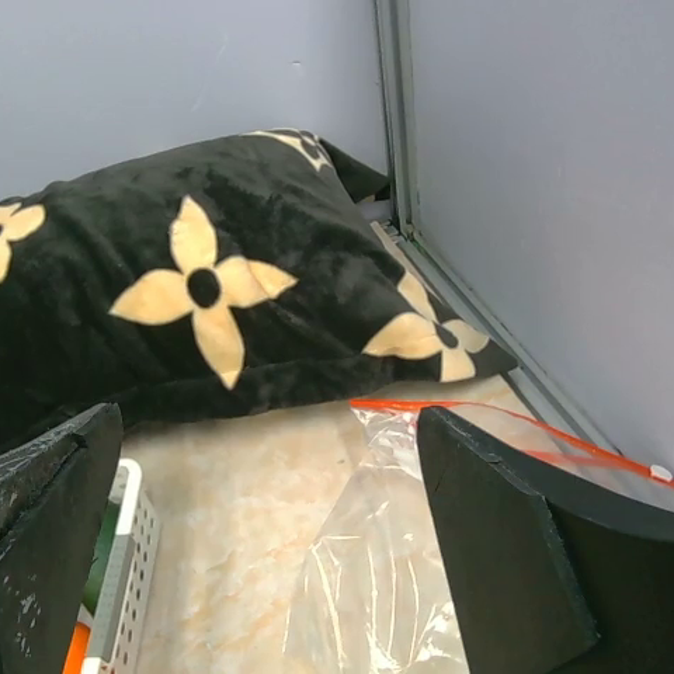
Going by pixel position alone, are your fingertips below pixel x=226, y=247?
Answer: Yes
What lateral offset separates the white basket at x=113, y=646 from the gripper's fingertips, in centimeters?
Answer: Left: 10.3 centimetres
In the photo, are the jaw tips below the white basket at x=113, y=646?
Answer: No
